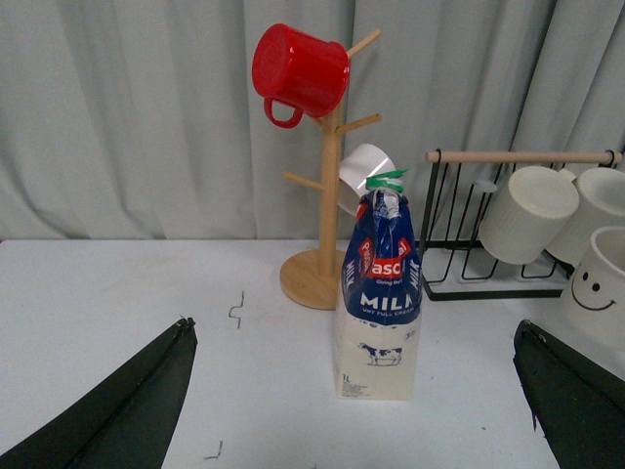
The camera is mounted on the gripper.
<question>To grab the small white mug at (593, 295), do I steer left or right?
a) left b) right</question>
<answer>b)</answer>
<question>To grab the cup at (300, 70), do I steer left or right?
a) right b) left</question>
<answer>b)</answer>
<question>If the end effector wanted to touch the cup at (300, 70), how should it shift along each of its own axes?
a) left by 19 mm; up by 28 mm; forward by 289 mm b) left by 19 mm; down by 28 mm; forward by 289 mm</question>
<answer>a)</answer>
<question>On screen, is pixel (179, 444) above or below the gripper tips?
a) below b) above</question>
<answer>a)</answer>
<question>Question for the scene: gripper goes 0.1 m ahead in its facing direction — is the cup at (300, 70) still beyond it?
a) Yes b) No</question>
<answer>a)</answer>
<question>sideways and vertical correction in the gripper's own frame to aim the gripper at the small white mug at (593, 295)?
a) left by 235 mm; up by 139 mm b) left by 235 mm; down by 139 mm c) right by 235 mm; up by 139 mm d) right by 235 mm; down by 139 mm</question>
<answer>d)</answer>
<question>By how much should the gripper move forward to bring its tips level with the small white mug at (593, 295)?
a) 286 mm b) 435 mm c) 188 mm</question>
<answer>c)</answer>
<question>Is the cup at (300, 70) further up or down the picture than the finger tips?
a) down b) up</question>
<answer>b)</answer>
